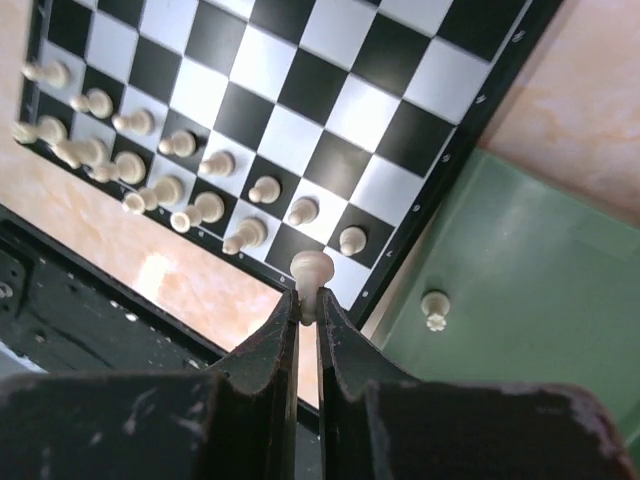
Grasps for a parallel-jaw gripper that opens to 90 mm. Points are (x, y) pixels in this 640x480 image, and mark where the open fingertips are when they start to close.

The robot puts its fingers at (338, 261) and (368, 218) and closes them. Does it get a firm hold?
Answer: No

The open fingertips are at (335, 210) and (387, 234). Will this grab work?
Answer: No

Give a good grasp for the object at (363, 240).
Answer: [[326, 224], [380, 253]]

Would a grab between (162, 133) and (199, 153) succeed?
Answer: Yes

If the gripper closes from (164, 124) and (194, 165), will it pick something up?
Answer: Yes

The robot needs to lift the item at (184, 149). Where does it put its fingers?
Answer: [[166, 154], [200, 132]]

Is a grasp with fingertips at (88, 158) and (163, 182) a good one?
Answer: No

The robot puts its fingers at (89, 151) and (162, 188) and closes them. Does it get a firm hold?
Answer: No

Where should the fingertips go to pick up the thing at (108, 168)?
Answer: [[122, 148], [135, 190]]

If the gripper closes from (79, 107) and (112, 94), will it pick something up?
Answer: Yes

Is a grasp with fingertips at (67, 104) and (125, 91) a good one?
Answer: Yes

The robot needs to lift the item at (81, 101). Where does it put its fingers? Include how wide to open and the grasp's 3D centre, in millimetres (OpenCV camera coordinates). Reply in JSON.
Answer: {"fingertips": [[92, 84], [106, 120]], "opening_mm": 23, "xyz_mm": [-140, -90, 247]}

